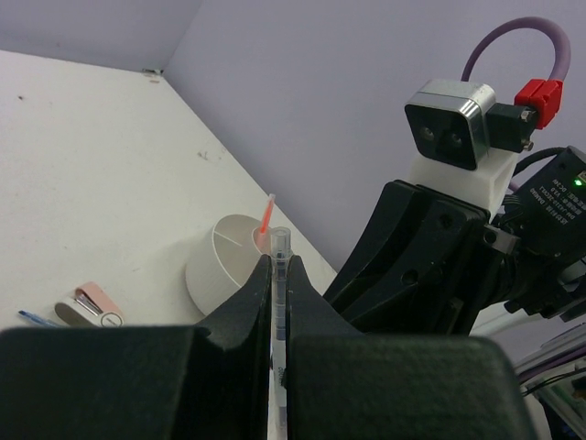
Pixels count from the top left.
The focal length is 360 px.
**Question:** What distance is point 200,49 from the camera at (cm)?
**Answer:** 84.3 centimeters

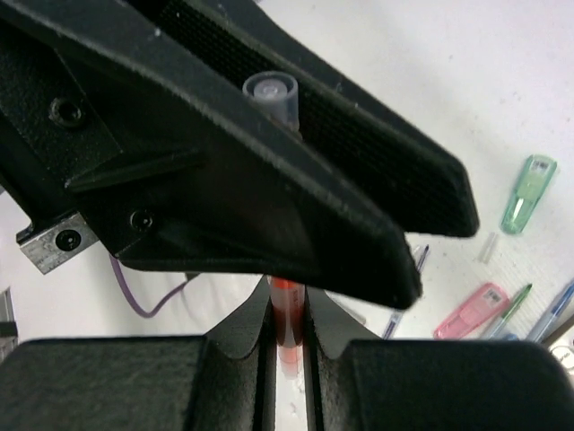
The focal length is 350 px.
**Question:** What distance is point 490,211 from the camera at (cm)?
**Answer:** 38.0 centimeters

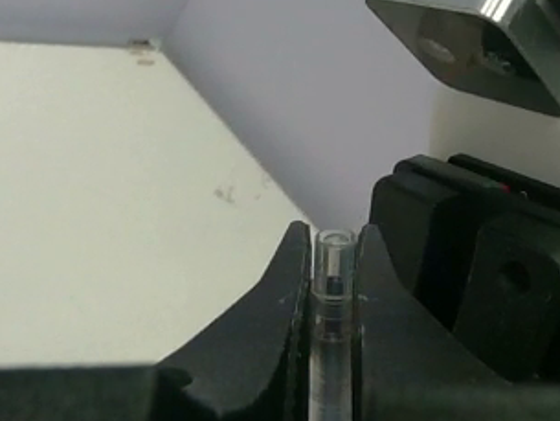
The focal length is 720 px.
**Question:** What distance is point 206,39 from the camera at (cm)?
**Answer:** 98.0 centimeters

